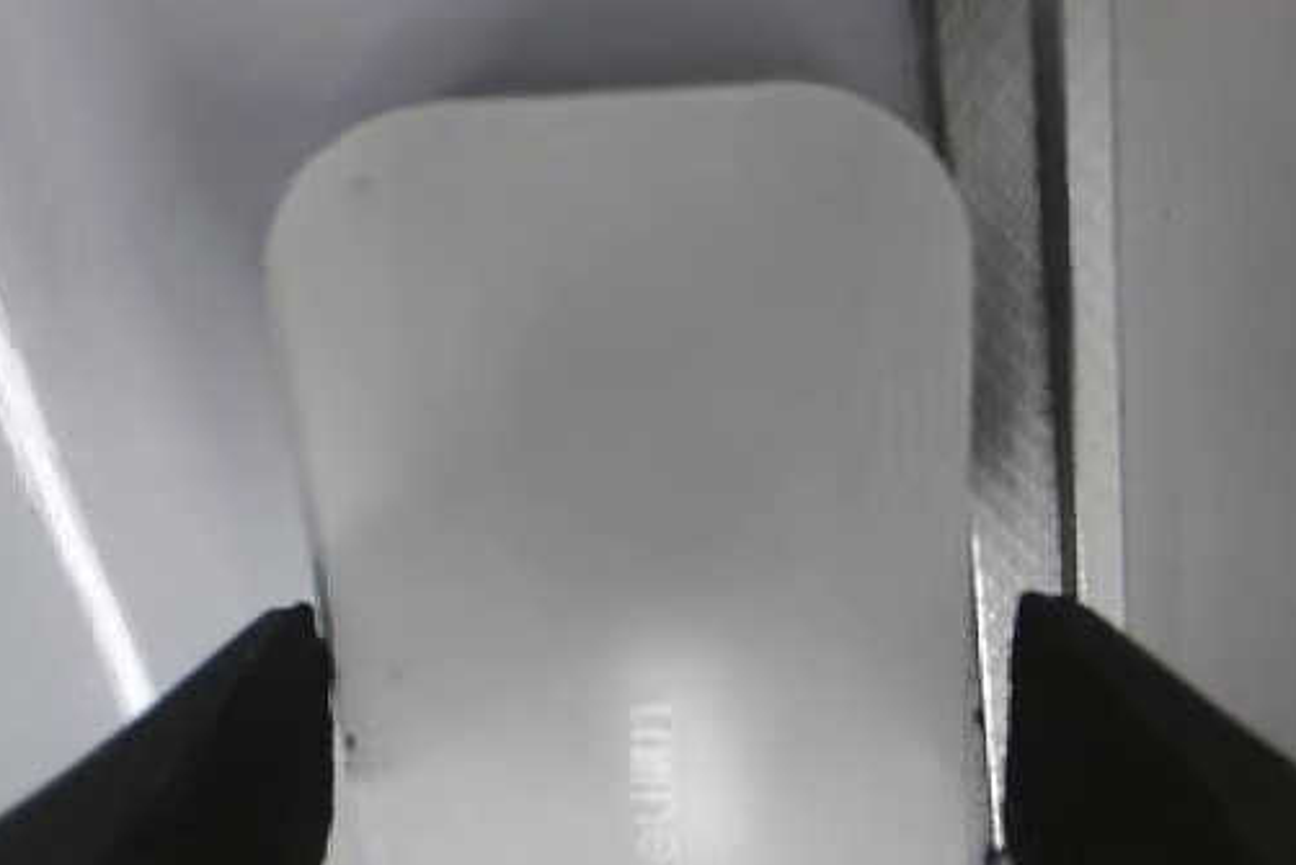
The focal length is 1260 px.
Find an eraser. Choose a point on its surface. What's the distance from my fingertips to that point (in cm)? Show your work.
Where the fingertips would meet: pixel (664, 691), depth ~ 12.1 cm
Eraser: pixel (649, 626), depth ~ 11.8 cm
Forward = object depth - fingertip depth = 11.8 - 12.1 = -0.3 cm
Right of the fingertips ~ -0.1 cm
Down from the fingertips ~ -0.7 cm
Distance = sqrt(forward**2 + right**2 + down**2) = sqrt((-0.3)**2 + (-0.1)**2 + (-0.7)**2) = 0.8 cm
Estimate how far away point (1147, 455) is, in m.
0.157
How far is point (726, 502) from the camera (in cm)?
11.4
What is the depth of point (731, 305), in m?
0.109
